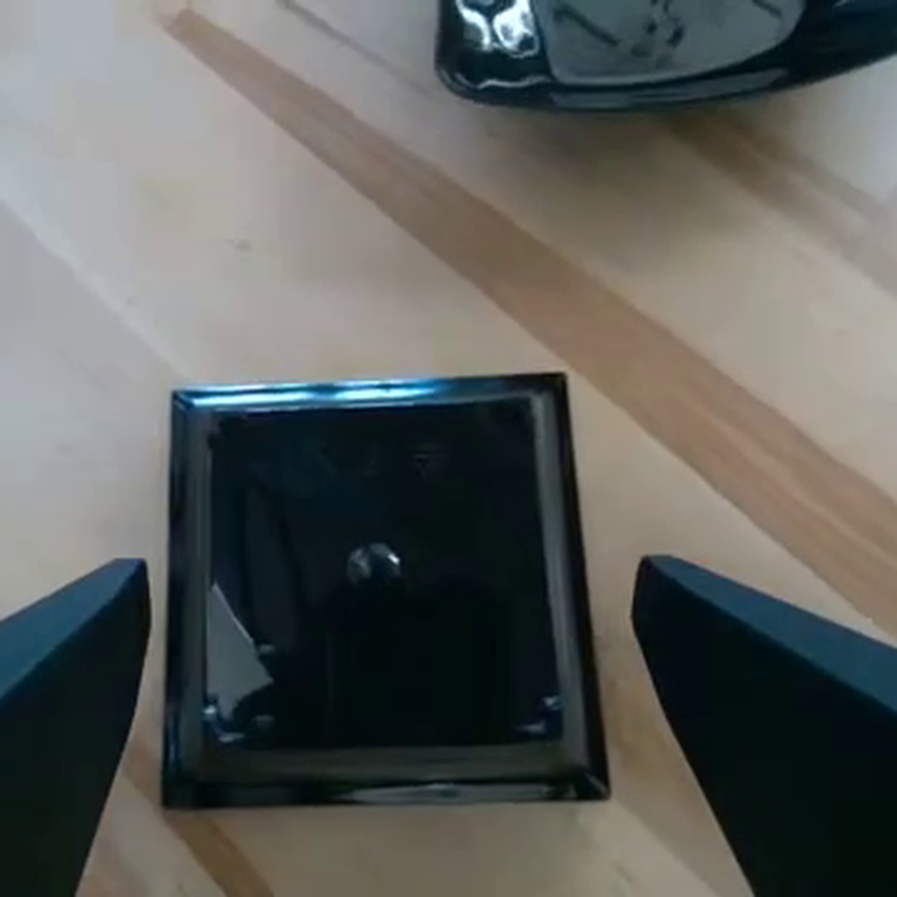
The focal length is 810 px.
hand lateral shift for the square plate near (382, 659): Left by 0.4 centimetres.
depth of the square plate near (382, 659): 11.0 centimetres.
